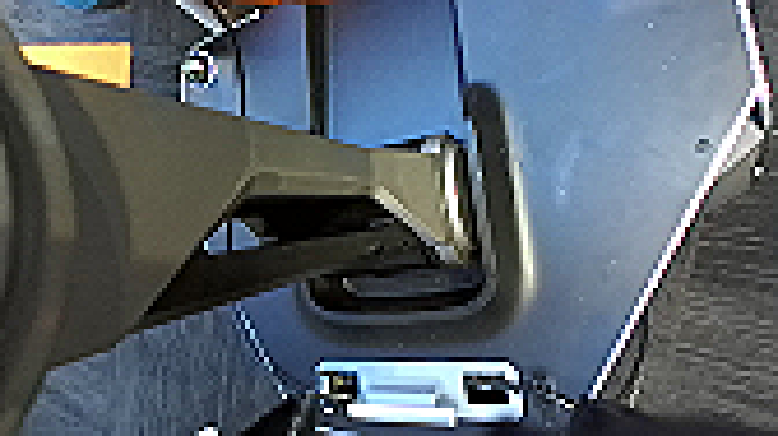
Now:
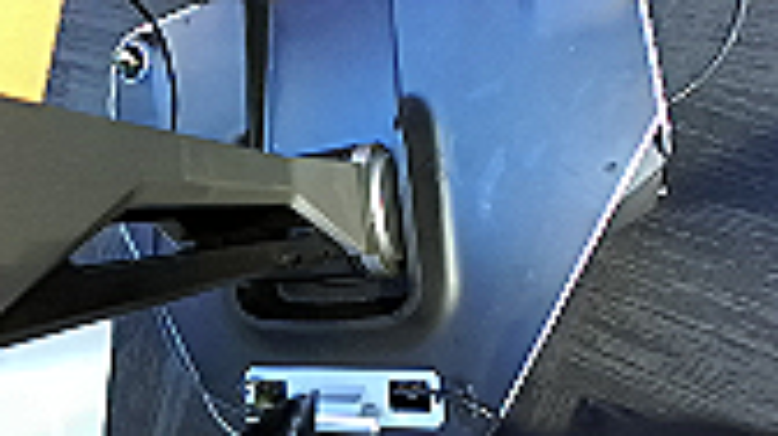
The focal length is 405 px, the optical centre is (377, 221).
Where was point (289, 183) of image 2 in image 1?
[372, 174]
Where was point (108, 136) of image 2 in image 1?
[225, 129]
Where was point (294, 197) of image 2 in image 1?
[376, 187]
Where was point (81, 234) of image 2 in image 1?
[215, 222]
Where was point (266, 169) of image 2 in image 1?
[352, 160]
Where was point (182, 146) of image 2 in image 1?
[284, 137]
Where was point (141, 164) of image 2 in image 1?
[253, 155]
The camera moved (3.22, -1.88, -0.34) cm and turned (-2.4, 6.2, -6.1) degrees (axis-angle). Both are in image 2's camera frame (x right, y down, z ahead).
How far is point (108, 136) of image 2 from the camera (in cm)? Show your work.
Match in image 1: (225, 129)
Lens distortion: small
With the camera's turn undone = (225, 129) rotated by (2.4, -6.2, 6.1) degrees = (183, 87)
Shift in x = 183 − 108 = 75 px
Pixels from centre = 183 − 377 = -194 px
Depth = (focal length × move right − pixels from centre × move ahead) / shift = (405 × 3.22 − (-194) × (-0.34)) / 75 = (1304.1 − 65.96) / 75 = 1238.14 / 75 = 16.5 cm
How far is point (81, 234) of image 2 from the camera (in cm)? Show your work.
Match in image 1: (215, 222)
Lens distortion: small
With the camera's turn undone = (215, 222) rotated by (2.4, -6.2, 6.1) degrees = (163, 184)
Shift in x = 163 − 81 = 82 px
Pixels from centre = 163 − 377 = -214 px
Depth = (focal length × move right − pixels from centre × move ahead) / shift = (405 × 3.22 − (-214) × (-0.34)) / 82 = (1304.1 − 72.76) / 82 = 1231.34 / 82 = 15.0 cm
